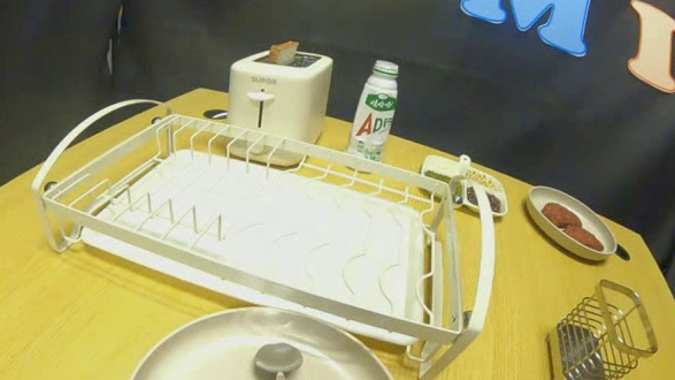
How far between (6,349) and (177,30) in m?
0.881

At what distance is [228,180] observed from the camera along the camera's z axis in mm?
469

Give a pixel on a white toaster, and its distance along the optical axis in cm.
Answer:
(280, 93), 47.0 cm

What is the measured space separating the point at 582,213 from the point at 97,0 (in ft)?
3.928

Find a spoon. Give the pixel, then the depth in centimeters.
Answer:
(280, 369), 23.9 centimeters

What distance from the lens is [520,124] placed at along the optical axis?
815mm

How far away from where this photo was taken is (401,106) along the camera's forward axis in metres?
0.852

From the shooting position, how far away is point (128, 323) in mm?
268

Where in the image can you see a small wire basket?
(598, 337)

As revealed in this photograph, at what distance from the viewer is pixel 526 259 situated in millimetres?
507

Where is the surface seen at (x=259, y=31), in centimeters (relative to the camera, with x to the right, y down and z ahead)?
(-16.7, -43.4, 80.4)

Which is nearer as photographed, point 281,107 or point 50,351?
point 50,351

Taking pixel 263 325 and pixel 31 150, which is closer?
pixel 263 325

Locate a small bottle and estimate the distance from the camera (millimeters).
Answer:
[375, 111], 533 millimeters

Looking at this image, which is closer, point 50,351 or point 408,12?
point 50,351

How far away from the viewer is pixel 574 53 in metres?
0.695

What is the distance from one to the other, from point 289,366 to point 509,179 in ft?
2.256

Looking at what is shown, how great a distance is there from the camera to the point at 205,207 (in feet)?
1.369

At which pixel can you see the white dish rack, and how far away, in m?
[260,219], 0.418 m

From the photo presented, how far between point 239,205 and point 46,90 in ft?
2.136

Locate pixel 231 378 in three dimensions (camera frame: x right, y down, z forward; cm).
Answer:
(-7.6, 15.7, 23.6)

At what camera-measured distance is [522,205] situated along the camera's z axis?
26.18 inches
